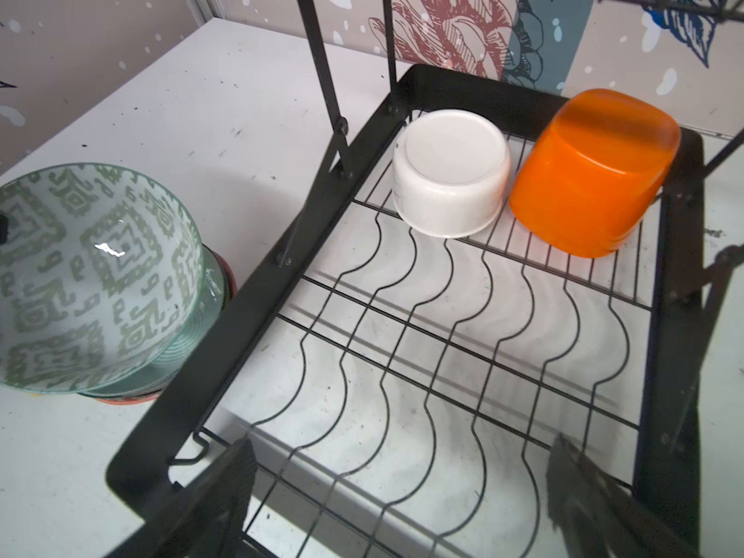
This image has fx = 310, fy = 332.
The way the rack near <286, 275> must go, vertically in the frame, to land at the white bowl near <450, 154> is up.
The side of the image the patterned bowl near <75, 301> must move toward to reach the rack near <286, 275> is the right.
In the frame, the rack near <286, 275> relative to the white bowl near <450, 154> is on the left.
Along the image's vertical axis, the white bowl near <450, 154> is displaced from the patterned bowl near <75, 301> in this direction: up.
